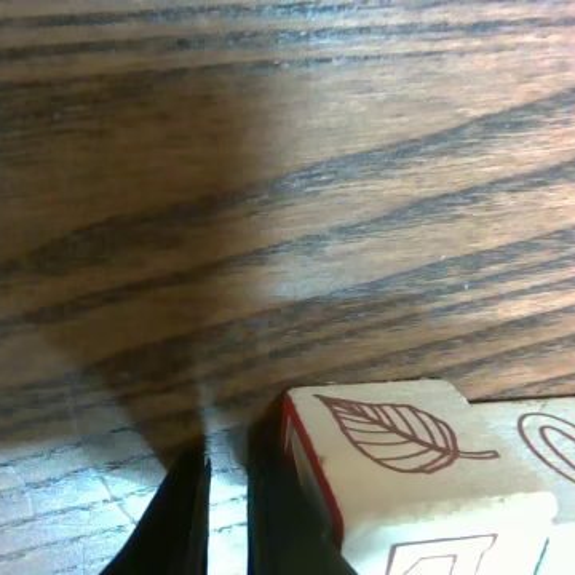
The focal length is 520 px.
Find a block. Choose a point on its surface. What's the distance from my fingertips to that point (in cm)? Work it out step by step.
Where the fingertips would meet: at (213, 472), depth ≈ 9.5 cm
Block: at (435, 503), depth ≈ 6.7 cm
Ahead = object depth - fingertip depth = 6.7 - 9.5 = -2.8 cm
Right of the fingertips ≈ 2.9 cm
Down from the fingertips ≈ -0.6 cm
Total distance = sqrt(ahead^2 + right^2 + down^2) = sqrt((-2.8)^2 + 2.9^2 + (-0.6)^2) = 4.1 cm
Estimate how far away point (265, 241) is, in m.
0.079
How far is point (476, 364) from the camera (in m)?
0.095
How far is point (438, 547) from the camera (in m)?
0.068
